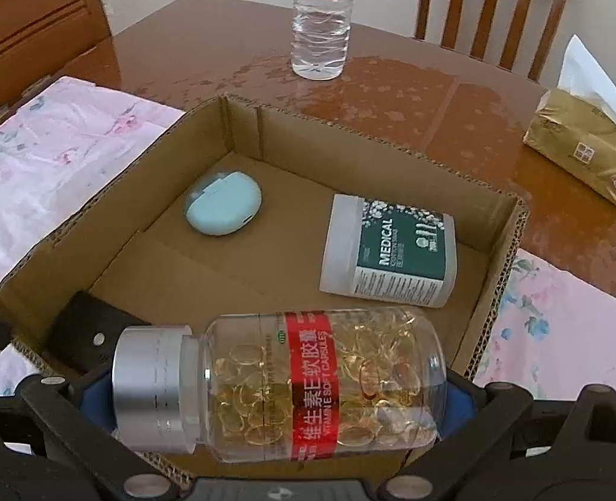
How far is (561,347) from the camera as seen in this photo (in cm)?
28.7

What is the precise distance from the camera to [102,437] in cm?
6.6

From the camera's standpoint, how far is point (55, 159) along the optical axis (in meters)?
0.393

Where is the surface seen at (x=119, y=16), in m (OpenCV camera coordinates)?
(-0.791, -1.009, 1.589)

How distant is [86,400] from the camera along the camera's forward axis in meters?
0.093

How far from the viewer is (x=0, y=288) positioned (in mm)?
219

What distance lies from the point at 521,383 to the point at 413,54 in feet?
1.406

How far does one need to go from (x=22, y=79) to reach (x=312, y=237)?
51.7cm

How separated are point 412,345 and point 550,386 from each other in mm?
222

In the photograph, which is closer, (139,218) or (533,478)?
(533,478)

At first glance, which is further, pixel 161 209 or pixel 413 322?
pixel 161 209

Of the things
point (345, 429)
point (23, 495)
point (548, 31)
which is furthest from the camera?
point (548, 31)

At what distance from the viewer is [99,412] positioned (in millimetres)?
97

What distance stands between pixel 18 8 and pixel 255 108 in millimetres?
452

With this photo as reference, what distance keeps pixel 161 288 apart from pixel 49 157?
0.743 ft

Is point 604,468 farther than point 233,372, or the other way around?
point 233,372

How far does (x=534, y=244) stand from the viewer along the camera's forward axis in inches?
13.65

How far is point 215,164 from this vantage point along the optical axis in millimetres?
372

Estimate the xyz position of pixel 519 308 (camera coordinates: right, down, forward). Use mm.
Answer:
(160, 43, 307)

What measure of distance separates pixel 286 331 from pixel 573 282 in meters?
0.304

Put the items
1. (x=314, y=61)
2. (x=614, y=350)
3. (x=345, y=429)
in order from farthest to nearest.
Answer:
(x=314, y=61)
(x=614, y=350)
(x=345, y=429)

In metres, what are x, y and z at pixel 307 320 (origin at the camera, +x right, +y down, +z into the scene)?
(0.000, 0.019, 0.121)

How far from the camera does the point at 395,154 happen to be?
304 millimetres
